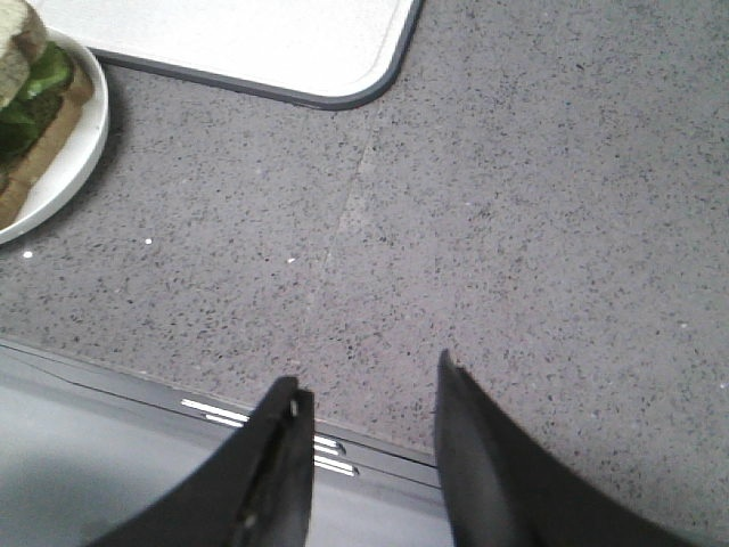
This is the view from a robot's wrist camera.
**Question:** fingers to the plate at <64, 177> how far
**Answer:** about 31.7 centimeters

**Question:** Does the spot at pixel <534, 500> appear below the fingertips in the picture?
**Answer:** yes

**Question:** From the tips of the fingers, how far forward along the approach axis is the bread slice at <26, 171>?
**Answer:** about 24.5 centimeters

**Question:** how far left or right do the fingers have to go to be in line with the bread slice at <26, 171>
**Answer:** left 21.0 centimeters

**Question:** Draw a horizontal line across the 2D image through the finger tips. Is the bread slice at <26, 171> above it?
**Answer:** yes

